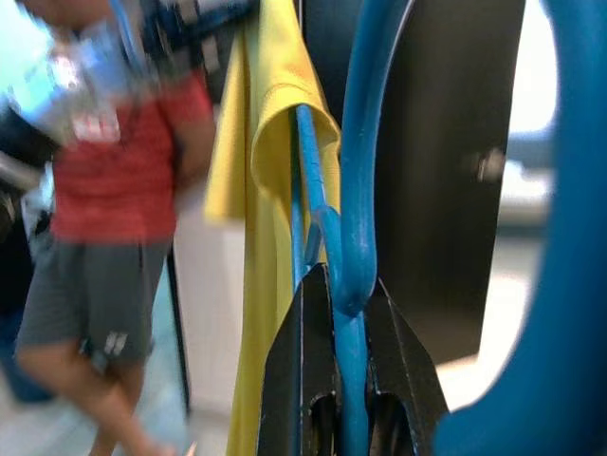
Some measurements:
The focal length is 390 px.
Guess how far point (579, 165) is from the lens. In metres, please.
The depth is 0.061 m.
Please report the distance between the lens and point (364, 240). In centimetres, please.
7.3 cm or so.
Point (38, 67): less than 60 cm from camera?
Yes
